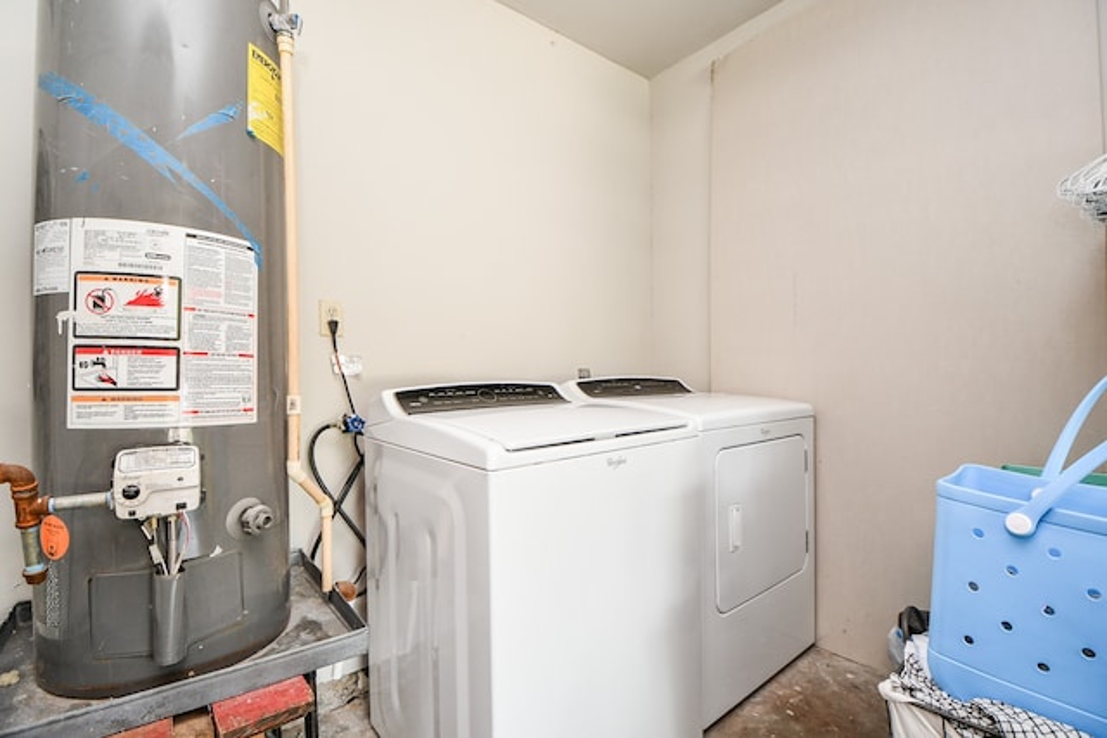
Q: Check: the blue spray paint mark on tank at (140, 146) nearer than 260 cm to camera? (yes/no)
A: Yes
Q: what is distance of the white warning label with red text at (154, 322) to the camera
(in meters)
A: 1.050 m
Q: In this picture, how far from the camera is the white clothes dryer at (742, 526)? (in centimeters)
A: 171.4 cm
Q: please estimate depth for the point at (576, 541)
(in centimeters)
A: 126.8 cm
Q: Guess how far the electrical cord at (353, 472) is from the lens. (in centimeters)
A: 178.3 cm
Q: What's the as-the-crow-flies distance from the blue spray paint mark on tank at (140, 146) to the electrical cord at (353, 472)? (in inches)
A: 41.3 in
